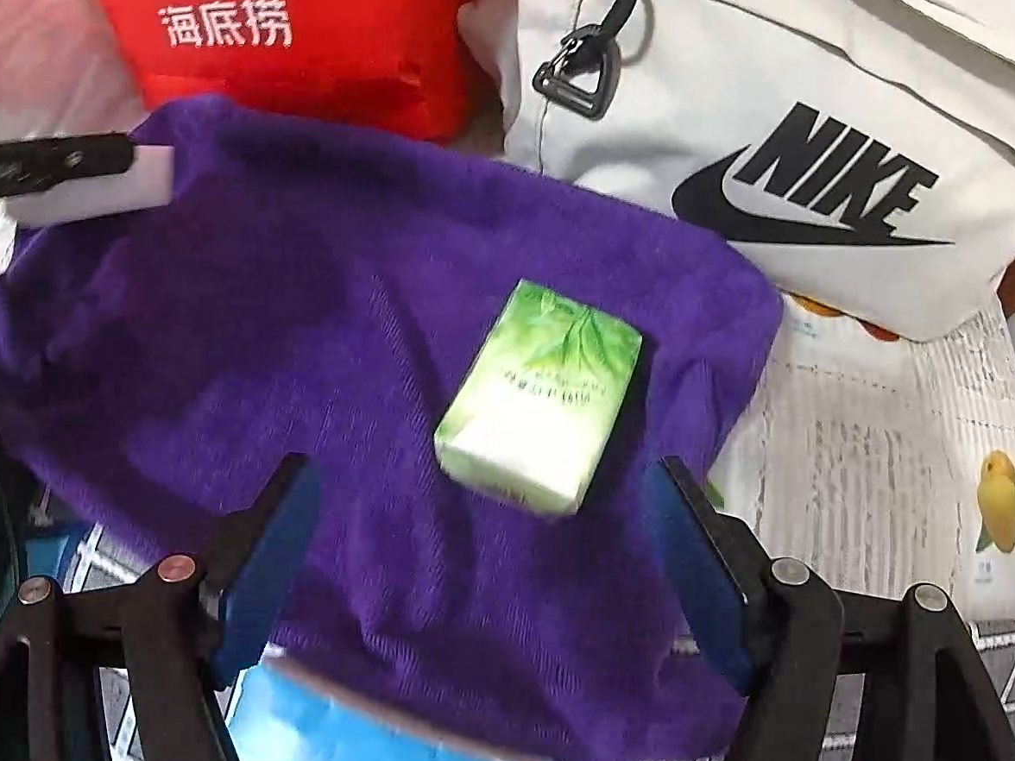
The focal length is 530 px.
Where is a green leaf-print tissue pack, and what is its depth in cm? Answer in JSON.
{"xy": [526, 424], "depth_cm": 17.3}
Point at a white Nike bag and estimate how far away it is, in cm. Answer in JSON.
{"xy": [747, 53], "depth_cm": 16.8}
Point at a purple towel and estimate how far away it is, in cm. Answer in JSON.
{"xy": [316, 292], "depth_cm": 23.3}
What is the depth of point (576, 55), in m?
0.200
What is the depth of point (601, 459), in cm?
18.8
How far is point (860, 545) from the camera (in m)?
0.176
